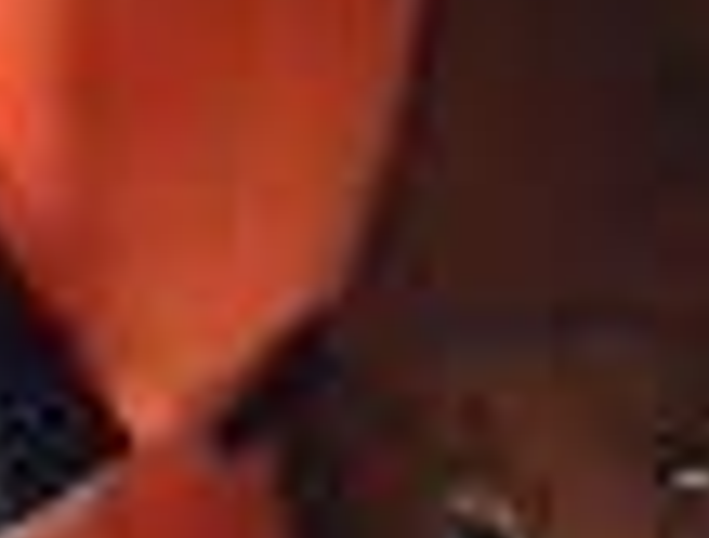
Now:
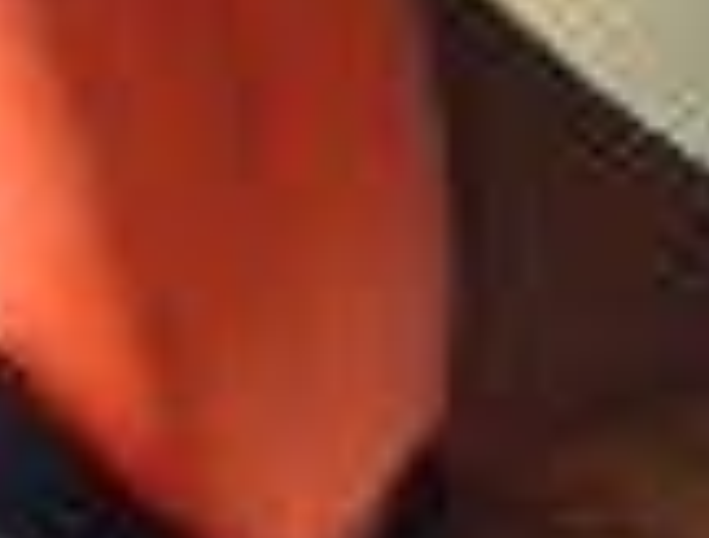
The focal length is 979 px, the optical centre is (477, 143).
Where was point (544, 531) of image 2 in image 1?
[411, 438]
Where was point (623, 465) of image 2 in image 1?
[511, 386]
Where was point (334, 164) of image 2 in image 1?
out of view
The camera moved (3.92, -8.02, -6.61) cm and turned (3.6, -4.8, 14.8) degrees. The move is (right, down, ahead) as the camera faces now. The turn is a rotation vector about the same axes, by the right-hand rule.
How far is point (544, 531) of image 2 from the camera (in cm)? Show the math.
In image 1: (411, 438)
Lens distortion: too large to triangulate
Depth ~ 141.4 cm
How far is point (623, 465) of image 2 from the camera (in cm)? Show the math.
In image 1: (511, 386)
Lens distortion: too large to triangulate
Depth ~ 131.6 cm
